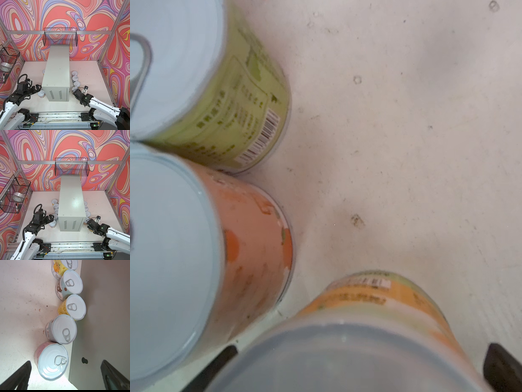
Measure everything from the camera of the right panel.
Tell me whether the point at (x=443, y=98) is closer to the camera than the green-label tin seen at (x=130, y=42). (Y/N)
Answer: N
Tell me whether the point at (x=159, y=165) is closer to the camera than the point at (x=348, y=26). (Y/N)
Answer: Y
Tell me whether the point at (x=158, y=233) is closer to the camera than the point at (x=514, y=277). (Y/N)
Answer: Y
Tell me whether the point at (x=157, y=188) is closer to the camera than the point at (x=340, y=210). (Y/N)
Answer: Y
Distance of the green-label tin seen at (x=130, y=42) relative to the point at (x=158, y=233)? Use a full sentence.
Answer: distance from the point at (x=158, y=233) to the green-label tin seen at (x=130, y=42) is roughly 2.6 inches
